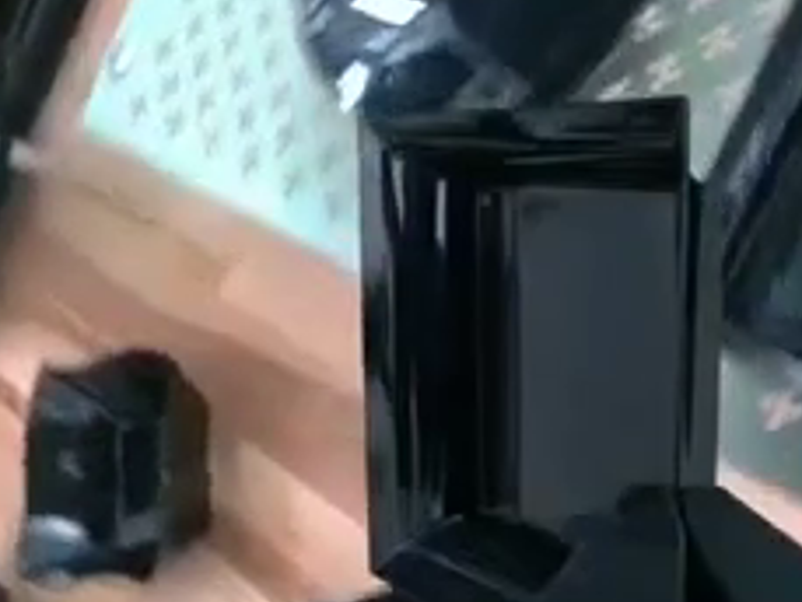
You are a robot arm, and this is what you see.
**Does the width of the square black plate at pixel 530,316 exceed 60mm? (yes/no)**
No

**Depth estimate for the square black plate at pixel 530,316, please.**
Roughly 5.1in

